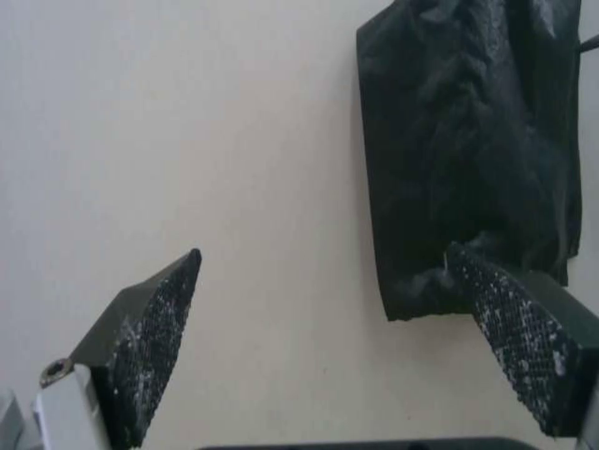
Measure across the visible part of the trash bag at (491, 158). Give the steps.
True size ≈ 29.6 cm
Edges: (366, 160), (578, 158)
Apparent size = √((578 - 366)² + (160 - 158)²) = 212 px
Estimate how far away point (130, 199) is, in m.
0.42
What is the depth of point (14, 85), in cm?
40.0
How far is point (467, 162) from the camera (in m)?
0.37
